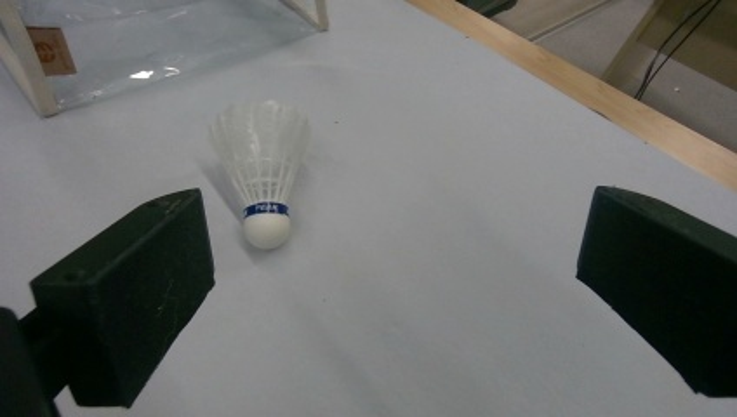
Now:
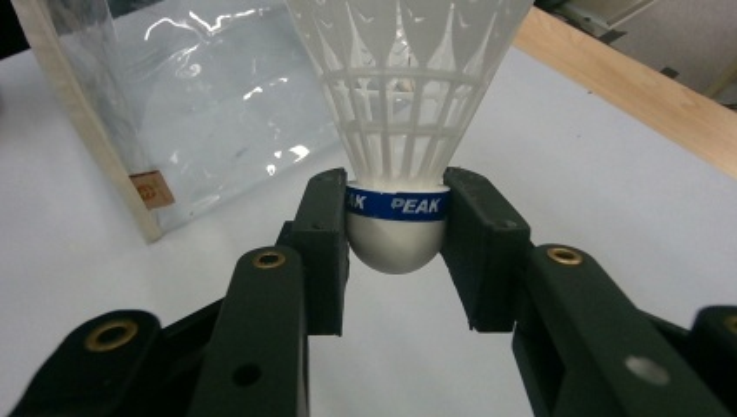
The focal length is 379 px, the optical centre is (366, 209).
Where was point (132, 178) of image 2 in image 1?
[30, 30]
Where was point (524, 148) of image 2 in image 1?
[412, 68]
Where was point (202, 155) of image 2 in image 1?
[109, 55]
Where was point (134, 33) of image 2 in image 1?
out of view
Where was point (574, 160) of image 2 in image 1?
[452, 78]
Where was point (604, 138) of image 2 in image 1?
[476, 65]
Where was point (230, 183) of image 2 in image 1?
[138, 77]
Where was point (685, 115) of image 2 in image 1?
[538, 63]
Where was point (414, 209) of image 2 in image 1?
moved
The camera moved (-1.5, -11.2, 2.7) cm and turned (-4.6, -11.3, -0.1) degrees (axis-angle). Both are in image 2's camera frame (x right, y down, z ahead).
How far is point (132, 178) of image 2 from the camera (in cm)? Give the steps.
Match in image 1: (30, 30)
Lens distortion: small
Without the rotation = (30, 30) rotated by (4.6, 11.3, 0.1) degrees = (136, 19)
Disparity in y = 19 - 178 = -159 px
Pixels from centre = 19 - 209 = -190 px
Depth = (focal length * move down - pixels from centre * move ahead) / disparity = (379 * (-11.2) - (-190) * 2.7) / (-159) = (-4244.8 - (-513)) / (-159) = -3731.8 / (-159) = 23.5 cm
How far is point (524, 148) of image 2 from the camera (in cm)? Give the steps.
Match in image 1: (412, 68)
Lens distortion: small
Without the rotation = (412, 68) rotated by (4.6, 11.3, 0.1) degrees = (494, 25)
Disparity in y = 25 - 148 = -123 px
Pixels from centre = 25 - 209 = -184 px
Depth = (focal length * move down - pixels from centre * move ahead) / disparity = (379 * (-11.2) - (-184) * 2.7) / (-123) = (-4244.8 - (-496.8)) / (-123) = -3748 / (-123) = 30.5 cm
